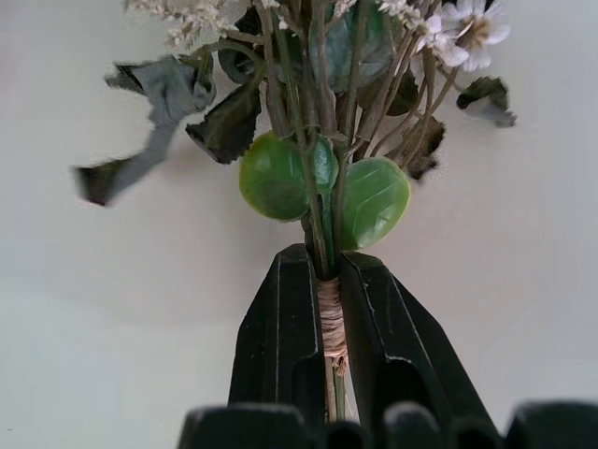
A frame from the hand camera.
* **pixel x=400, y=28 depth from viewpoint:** 9.4 cm
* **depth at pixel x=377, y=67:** 9.4 cm
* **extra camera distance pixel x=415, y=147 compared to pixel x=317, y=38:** 3.4 cm
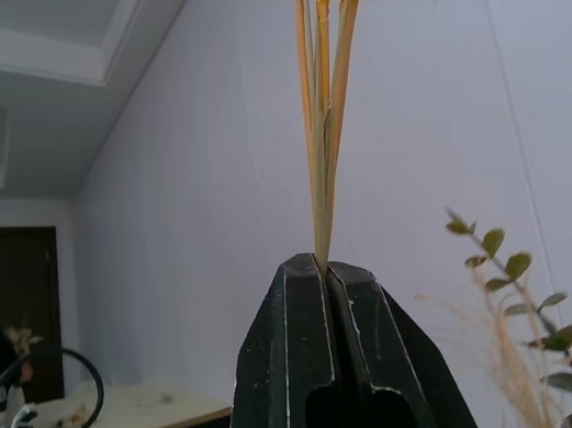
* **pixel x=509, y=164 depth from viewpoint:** 63.4 cm
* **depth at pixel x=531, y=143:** 61.1 cm
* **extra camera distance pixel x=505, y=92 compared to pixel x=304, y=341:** 58.1 cm
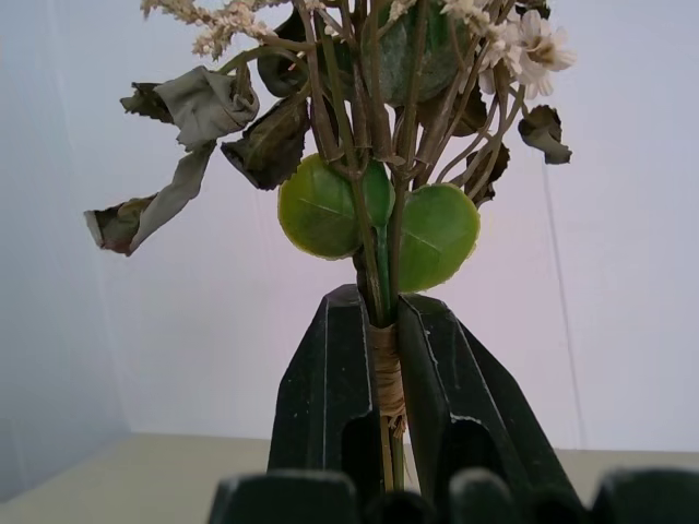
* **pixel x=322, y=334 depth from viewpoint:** 7.6 cm
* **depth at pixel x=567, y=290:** 52.7 cm
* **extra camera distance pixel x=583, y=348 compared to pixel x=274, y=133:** 42.3 cm
